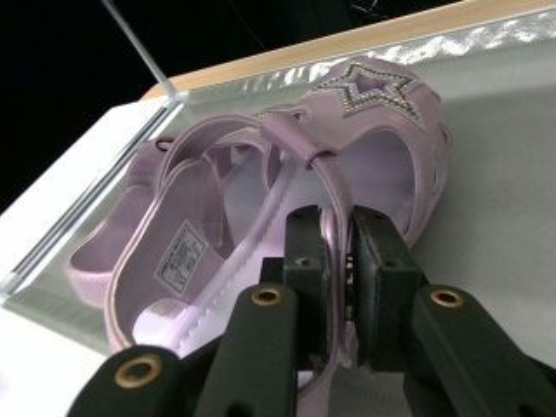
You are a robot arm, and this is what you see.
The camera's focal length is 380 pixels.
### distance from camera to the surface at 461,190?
approximately 172mm

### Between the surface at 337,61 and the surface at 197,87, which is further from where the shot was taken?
the surface at 197,87

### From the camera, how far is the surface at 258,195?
approximately 228mm

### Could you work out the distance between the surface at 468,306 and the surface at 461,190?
approximately 124mm

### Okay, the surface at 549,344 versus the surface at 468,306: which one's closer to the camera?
the surface at 468,306

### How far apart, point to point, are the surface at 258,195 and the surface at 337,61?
approximately 149mm

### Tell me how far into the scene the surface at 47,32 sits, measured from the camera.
approximately 931mm

